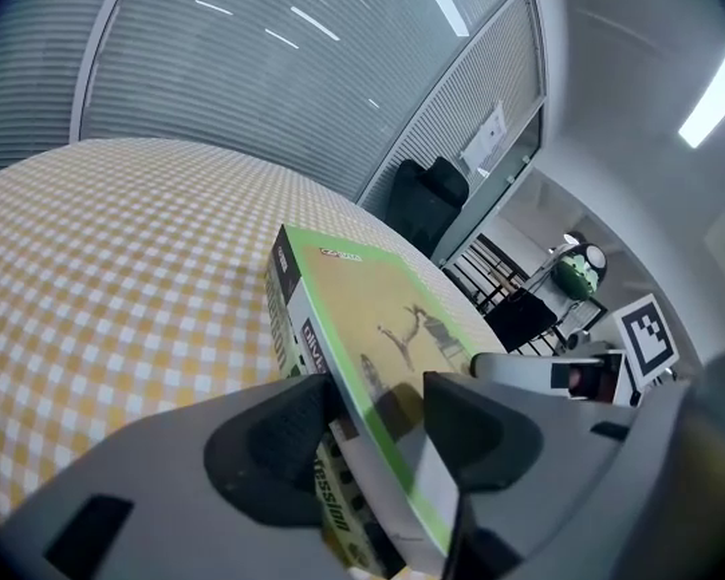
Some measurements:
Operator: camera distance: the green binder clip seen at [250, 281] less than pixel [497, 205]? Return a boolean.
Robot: I don't see the green binder clip anywhere in the frame.
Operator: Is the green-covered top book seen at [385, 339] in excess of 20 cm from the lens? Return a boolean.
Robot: false
